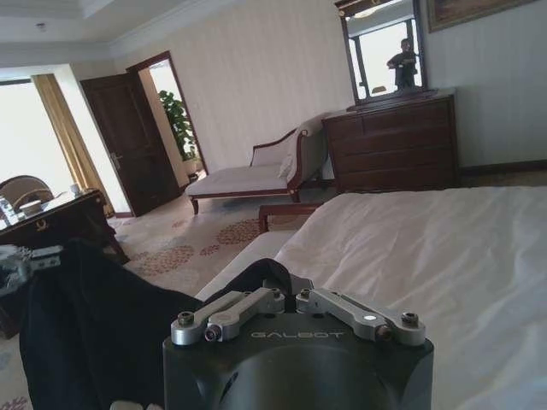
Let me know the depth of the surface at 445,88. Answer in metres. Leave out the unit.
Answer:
3.037
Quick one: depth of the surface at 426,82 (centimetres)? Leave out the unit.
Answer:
308.0
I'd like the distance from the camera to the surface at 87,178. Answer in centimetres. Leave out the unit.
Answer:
502.8
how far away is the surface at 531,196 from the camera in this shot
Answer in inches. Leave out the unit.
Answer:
53.3
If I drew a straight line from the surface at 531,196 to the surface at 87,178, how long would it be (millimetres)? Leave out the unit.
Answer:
5315
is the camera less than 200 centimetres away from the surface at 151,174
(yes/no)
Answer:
No.
